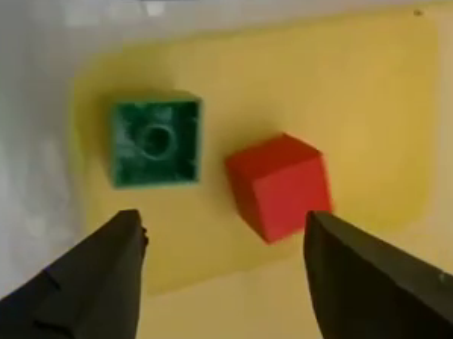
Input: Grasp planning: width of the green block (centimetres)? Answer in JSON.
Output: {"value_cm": 3.3}
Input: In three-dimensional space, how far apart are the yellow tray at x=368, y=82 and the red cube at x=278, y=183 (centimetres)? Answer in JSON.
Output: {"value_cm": 7.5}
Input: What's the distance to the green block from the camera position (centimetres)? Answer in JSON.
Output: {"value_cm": 19.1}
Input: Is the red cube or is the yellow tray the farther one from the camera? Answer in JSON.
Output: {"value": "yellow tray"}
